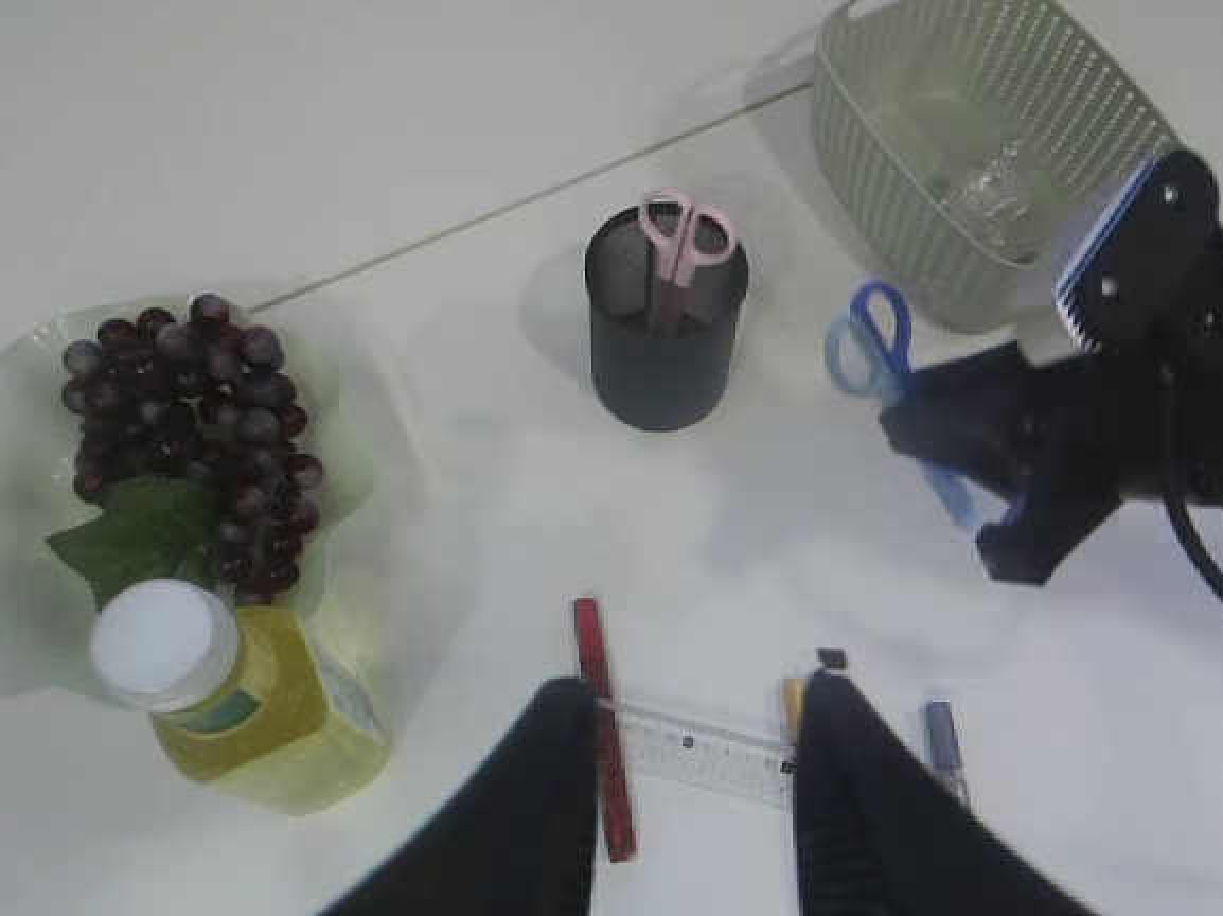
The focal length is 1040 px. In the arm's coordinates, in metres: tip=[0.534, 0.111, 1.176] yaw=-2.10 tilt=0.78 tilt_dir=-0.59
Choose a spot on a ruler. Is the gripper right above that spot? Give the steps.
Ruler: pixel (700, 753)
Where the gripper would land: (635, 891)
Error right in the image ≈ 0.031 m
Error up in the image ≈ 0.064 m
Image right, in the arm's axes = (cos(yaw), sin(yaw)) = (cos(-2.10), sin(-2.10)) = (-0.505, -0.863)
Image up, in the arm's axes = (-sin(yaw), cos(yaw)) = (0.863, -0.505)
Move = error right · image right + error up · image up = 0.031 · (-0.505, -0.863) + 0.064 · (0.863, -0.505) = (0.040, -0.059) m
Target = tip + move = (0.534, 0.111) + (0.040, -0.059) = (0.574, 0.052) m
Length of the move = √(0.040² + (-0.059)²) = 0.071 m
Lined up (within 0.02 m)? 0.071 ≥ 0.02, so no
